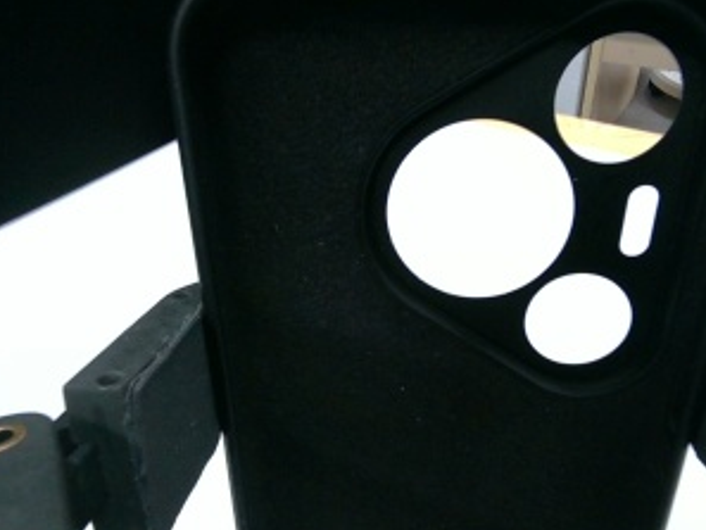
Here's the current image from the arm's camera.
pixel (645, 526) depth from viewpoint ... 8 centimetres
nearer to lens (pixel (131, 291) / pixel (319, 22)) ... Pixel (319, 22)
pixel (22, 338) depth value ... 31 centimetres
